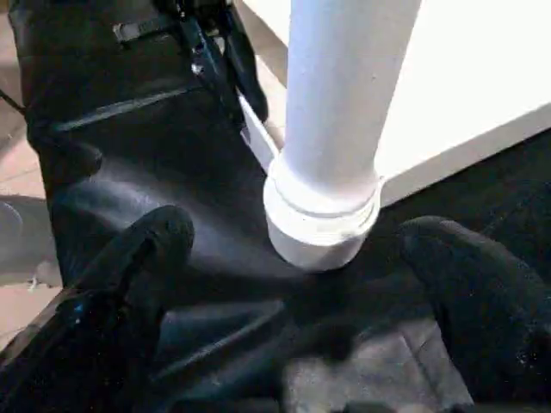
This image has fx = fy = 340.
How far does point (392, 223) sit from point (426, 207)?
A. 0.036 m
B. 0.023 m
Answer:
B
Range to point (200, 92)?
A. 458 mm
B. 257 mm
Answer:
B
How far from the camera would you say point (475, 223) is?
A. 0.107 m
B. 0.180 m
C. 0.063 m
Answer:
B
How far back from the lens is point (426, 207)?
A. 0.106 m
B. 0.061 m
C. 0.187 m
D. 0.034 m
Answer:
C
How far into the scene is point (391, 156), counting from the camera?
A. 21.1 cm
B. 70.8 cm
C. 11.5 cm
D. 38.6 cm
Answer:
A
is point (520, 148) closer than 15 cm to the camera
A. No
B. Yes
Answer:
A
